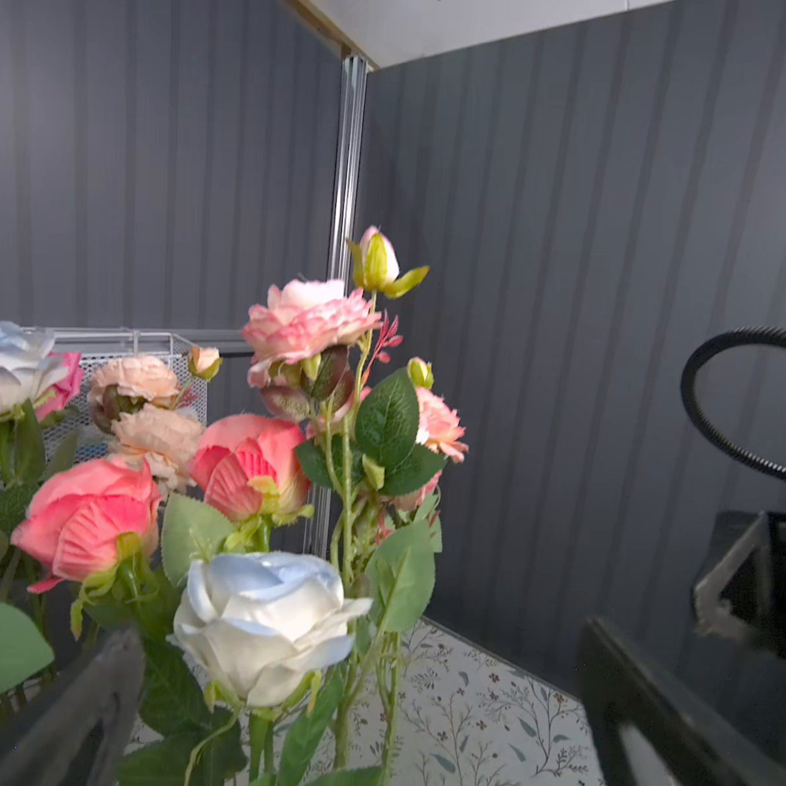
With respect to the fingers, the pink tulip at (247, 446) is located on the left.
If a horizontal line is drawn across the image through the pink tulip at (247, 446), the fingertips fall below it.
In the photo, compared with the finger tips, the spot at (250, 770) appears lower.
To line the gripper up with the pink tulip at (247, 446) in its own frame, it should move 2.5 in left and 2.1 in down.
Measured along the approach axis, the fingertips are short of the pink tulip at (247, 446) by 6.1 in.
